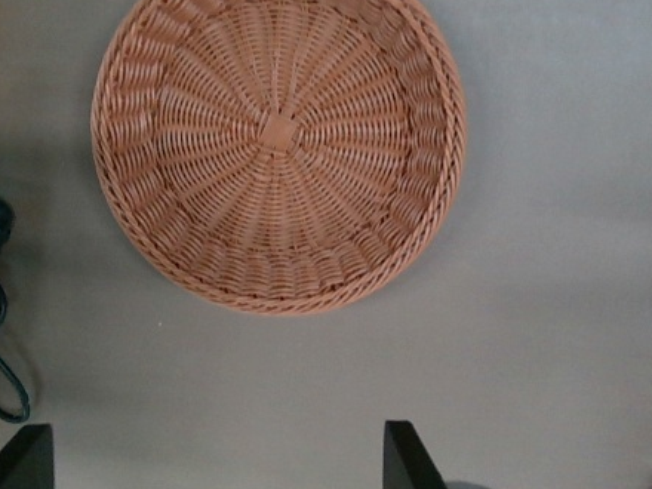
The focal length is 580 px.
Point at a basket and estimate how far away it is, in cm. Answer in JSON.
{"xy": [280, 110], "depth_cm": 49.1}
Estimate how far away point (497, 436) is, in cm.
55.9
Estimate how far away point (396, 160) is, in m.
0.495
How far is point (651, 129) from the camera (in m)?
0.492
